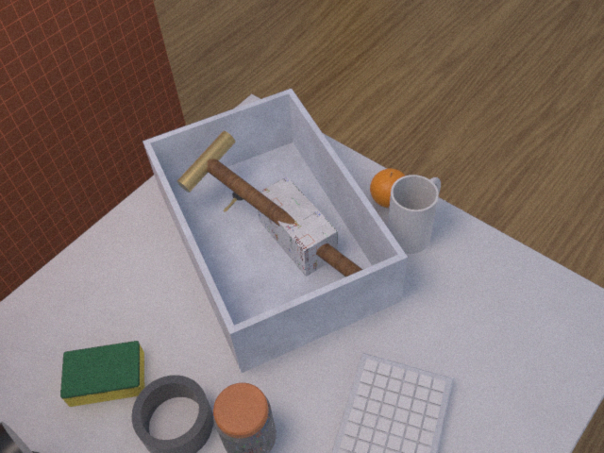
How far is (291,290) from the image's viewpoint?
1.017m

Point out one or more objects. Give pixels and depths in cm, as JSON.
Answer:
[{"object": "sponge", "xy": [102, 374], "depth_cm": 91.3}, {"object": "jar", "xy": [244, 419], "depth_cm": 79.5}, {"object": "mug", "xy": [413, 222], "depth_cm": 98.2}]

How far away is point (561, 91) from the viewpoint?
228.7cm

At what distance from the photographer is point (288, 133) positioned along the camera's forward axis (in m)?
1.177

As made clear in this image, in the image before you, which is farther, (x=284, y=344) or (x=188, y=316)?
(x=188, y=316)

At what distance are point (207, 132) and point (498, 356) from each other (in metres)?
0.569

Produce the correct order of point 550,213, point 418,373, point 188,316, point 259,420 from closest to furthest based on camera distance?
point 259,420 < point 418,373 < point 188,316 < point 550,213

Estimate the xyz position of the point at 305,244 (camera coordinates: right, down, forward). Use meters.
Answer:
(0.005, 0.027, 0.979)

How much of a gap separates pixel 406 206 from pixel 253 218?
251mm

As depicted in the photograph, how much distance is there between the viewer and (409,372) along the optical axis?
35.98 inches

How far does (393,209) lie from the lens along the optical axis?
990 millimetres

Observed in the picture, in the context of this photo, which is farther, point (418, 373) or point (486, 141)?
point (486, 141)

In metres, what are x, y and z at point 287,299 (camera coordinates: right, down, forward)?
(-0.022, 0.111, 1.007)

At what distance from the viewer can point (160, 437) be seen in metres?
0.894

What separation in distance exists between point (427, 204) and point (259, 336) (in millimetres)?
343

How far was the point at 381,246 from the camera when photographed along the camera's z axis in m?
0.958

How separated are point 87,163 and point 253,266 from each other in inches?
21.76

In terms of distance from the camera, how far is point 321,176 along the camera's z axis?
3.649 ft
